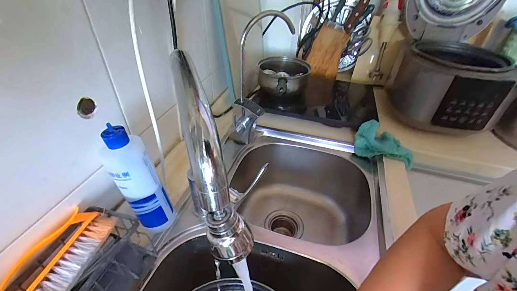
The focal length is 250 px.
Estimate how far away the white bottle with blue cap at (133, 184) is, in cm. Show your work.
Endpoints: (109, 123), (160, 231)
Physical size: about 19.9 cm
Size in pixels = sqrt((160 - 109)^2 + (231 - 123)^2) = 119 px
Distance from the camera = focal length * physical size / size in pixels = 250 * 19.9 / 119 = 41.8 cm
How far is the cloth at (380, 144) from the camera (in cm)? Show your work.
Endpoints: (354, 139), (413, 155)
Physical size: about 16.5 cm
Size in pixels = sqrt((413 - 354)^2 + (155 - 139)^2) = 61 px
Distance from the camera = focal length * physical size / size in pixels = 250 * 16.5 / 61 = 67.6 cm
